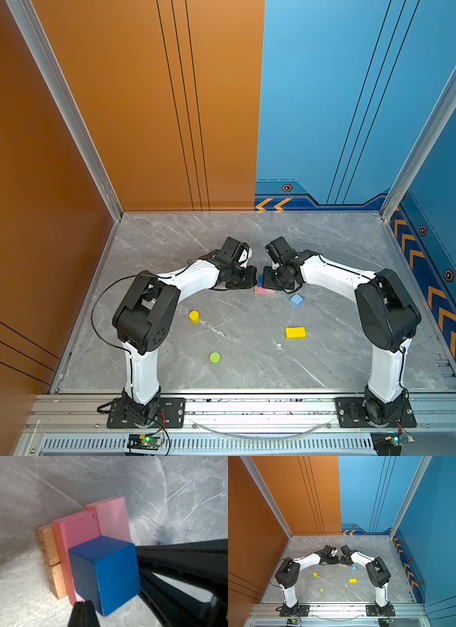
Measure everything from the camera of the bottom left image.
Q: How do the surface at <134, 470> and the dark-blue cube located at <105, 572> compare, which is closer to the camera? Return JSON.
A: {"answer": "dark-blue cube located at <105, 572>"}
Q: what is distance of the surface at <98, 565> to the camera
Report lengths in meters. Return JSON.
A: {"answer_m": 0.091}
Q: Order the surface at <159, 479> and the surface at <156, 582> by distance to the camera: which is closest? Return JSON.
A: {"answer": "surface at <156, 582>"}
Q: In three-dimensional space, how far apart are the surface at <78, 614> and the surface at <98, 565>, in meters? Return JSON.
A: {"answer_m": 0.023}
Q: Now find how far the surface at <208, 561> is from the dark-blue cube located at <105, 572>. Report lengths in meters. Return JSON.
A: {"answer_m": 0.052}
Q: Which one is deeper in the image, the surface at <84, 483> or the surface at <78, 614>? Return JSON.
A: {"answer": "surface at <84, 483>"}
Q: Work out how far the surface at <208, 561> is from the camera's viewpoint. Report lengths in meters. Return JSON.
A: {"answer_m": 0.099}
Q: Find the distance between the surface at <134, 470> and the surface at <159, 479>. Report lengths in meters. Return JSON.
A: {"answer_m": 0.042}
